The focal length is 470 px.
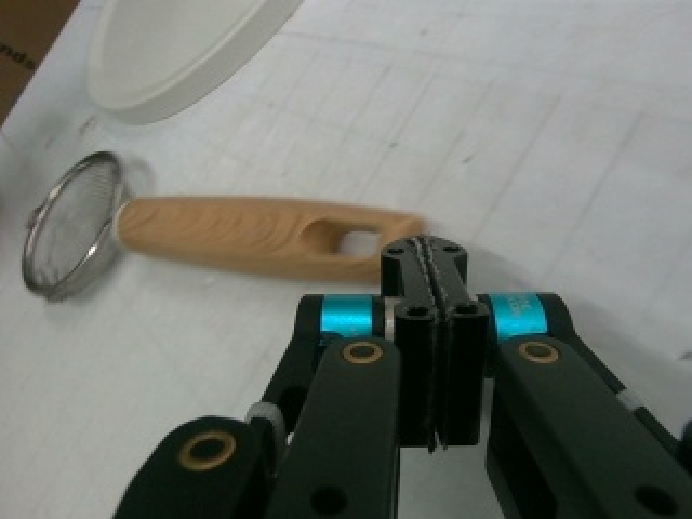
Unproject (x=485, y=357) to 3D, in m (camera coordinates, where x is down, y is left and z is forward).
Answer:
(0.016, -0.022, 0.073)

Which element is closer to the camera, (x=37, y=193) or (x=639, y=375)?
(x=639, y=375)

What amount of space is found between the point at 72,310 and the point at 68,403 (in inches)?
1.75

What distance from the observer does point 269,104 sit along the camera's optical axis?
0.18 meters

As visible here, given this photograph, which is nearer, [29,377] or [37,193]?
[29,377]

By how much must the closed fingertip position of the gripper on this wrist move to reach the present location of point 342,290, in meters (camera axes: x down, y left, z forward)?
(0.001, 0.016, 0.006)

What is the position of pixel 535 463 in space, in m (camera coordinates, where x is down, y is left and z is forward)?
(0.027, -0.025, 0.060)

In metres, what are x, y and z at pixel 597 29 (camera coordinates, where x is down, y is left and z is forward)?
(-0.055, -0.060, 0.109)

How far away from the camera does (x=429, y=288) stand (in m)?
0.08

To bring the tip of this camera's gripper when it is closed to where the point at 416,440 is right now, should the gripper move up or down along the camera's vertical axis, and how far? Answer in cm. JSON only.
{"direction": "down", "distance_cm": 2.3}

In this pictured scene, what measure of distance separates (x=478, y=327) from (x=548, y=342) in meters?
0.01

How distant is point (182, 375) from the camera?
0.15m

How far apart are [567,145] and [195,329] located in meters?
0.12

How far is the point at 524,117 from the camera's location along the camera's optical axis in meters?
0.11

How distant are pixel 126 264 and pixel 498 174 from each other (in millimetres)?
158

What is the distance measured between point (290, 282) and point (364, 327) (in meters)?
0.06

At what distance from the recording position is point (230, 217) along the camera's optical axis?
14.6cm

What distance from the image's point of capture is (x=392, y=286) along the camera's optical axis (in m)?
0.09

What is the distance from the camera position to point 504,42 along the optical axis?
4.88 inches

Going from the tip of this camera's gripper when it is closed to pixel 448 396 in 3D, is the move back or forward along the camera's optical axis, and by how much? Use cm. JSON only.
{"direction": "back", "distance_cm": 3.8}

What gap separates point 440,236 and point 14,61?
186.6 cm

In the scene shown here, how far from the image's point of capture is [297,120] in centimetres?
16.7

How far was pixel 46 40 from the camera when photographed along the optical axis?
60.69 inches

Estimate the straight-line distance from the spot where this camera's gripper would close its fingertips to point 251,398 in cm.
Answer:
5.4

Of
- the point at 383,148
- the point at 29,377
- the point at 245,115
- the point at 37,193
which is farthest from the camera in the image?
the point at 37,193

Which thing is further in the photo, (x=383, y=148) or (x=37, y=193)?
(x=37, y=193)

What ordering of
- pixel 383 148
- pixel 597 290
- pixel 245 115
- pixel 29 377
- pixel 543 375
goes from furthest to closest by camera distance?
pixel 29 377, pixel 245 115, pixel 383 148, pixel 597 290, pixel 543 375
